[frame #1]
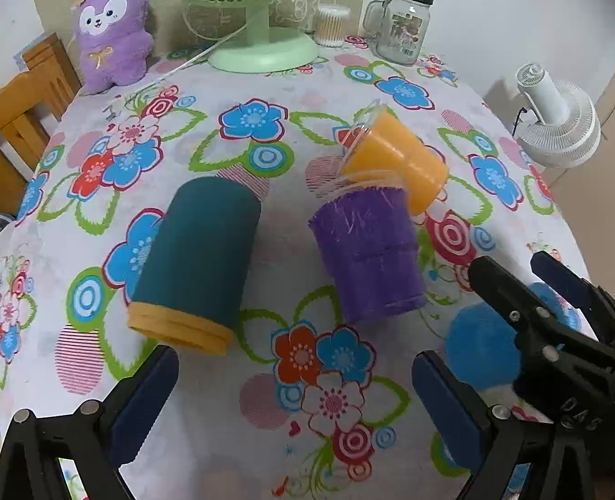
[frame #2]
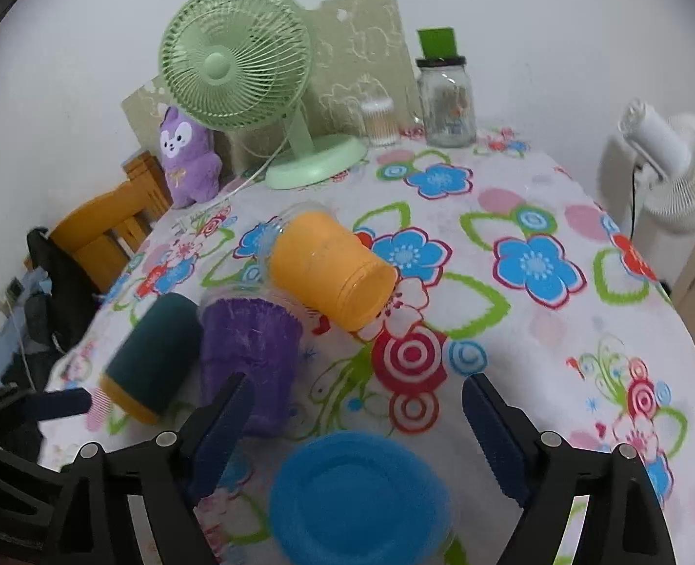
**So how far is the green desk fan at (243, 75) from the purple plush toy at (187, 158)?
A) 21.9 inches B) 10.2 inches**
B

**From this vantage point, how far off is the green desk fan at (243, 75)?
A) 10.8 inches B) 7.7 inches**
A

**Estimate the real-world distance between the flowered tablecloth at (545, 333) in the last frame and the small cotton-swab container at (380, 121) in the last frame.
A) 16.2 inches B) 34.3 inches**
A

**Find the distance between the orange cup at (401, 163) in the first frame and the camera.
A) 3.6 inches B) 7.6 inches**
B

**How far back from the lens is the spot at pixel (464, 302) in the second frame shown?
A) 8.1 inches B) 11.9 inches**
A

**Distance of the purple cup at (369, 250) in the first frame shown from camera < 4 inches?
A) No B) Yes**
A

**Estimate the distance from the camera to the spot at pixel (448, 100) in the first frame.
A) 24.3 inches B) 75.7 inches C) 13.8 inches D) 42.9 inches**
C

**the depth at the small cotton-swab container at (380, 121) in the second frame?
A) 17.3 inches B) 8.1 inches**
A

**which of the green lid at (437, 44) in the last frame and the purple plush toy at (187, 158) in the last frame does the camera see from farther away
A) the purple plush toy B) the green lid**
A

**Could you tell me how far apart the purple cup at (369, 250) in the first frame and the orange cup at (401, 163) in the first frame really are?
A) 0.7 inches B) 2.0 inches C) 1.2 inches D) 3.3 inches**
D

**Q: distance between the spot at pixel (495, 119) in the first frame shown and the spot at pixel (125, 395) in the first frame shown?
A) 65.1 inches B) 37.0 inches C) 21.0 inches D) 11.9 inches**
C

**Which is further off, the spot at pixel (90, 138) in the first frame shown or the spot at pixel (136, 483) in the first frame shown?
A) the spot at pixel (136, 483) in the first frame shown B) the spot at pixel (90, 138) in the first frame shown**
B

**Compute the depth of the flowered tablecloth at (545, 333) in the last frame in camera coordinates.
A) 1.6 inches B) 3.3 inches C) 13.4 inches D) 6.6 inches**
D

